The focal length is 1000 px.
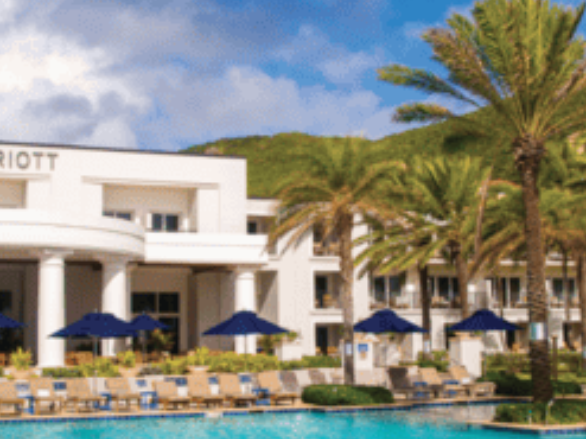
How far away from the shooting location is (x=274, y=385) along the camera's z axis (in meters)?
26.8

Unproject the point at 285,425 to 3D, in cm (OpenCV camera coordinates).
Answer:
(-15, 463, 2242)

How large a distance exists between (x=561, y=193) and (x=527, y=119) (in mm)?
18375

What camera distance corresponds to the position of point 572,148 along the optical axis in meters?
42.7

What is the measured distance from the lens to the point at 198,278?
46.9m

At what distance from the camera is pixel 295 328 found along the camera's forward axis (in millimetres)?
46212

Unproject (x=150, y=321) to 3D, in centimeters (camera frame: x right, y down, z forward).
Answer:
(-425, 306, 3016)

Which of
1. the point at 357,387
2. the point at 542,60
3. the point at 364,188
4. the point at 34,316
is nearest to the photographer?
the point at 542,60

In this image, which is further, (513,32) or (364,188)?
(364,188)

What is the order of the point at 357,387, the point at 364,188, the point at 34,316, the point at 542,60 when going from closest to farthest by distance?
the point at 542,60 → the point at 357,387 → the point at 364,188 → the point at 34,316

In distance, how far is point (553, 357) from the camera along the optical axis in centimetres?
3955

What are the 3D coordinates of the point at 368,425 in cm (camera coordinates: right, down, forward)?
(169, 457, 2207)

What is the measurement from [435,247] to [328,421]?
647 inches

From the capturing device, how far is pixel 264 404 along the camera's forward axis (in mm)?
27295

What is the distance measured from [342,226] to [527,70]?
516 inches

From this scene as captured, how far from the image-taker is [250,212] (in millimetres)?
49372

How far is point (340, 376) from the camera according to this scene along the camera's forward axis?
100ft

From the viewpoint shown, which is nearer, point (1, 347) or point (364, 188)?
point (364, 188)

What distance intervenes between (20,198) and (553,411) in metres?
30.0

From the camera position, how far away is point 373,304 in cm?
4981

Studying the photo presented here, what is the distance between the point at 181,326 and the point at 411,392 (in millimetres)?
21726

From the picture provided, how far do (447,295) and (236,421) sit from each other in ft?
105
